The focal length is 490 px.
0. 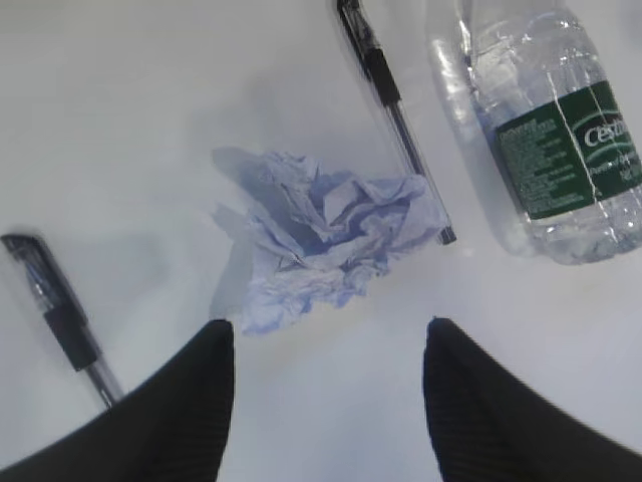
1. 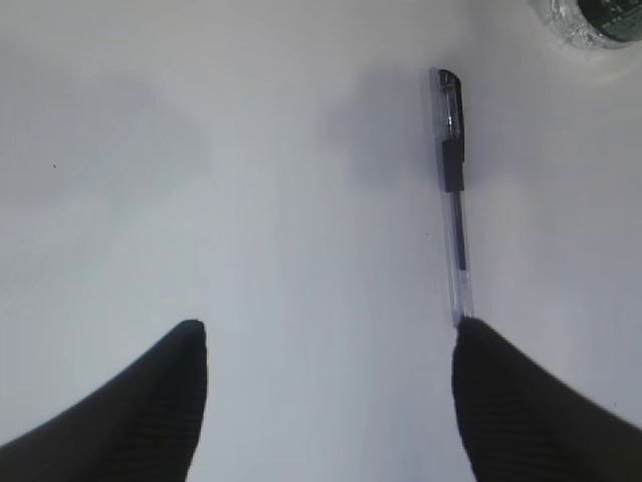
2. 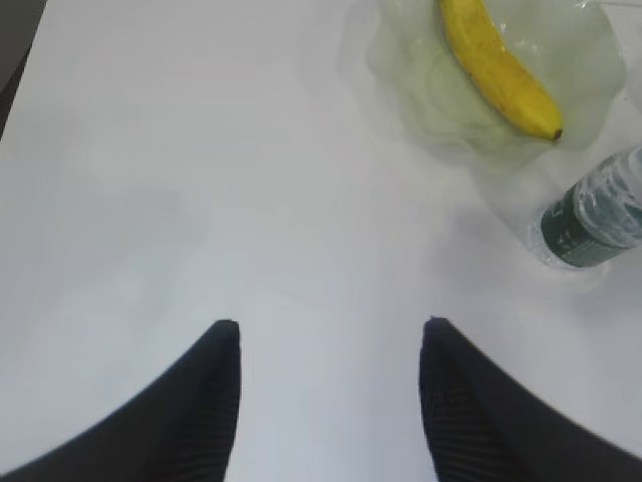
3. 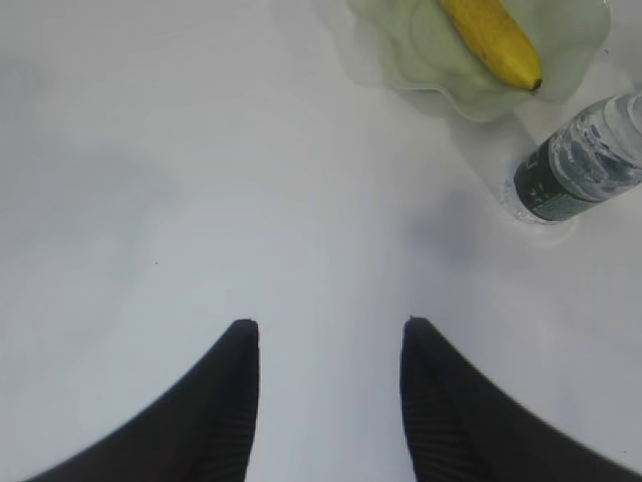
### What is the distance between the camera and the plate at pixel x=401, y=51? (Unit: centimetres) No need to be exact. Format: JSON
{"estimate_cm": 45}

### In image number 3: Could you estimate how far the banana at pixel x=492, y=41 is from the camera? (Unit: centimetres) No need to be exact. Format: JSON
{"estimate_cm": 41}

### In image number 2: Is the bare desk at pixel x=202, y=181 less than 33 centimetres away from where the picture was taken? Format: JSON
{"estimate": false}

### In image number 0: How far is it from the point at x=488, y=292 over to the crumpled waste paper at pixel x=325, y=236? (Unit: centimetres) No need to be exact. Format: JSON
{"estimate_cm": 11}

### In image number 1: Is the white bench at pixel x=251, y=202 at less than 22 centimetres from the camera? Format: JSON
{"estimate": false}

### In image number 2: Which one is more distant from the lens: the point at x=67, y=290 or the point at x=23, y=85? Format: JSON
{"estimate": "point at x=23, y=85"}

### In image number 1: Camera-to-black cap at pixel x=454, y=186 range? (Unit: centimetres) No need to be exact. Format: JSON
{"estimate_cm": 28}

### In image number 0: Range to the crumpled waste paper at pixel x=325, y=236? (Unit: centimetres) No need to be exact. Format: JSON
{"estimate_cm": 23}

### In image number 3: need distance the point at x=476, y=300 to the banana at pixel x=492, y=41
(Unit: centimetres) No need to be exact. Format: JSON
{"estimate_cm": 21}

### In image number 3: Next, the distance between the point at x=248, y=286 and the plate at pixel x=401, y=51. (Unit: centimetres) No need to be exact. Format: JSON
{"estimate_cm": 25}

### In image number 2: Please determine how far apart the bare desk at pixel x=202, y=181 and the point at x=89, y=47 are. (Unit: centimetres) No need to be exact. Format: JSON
{"estimate_cm": 19}

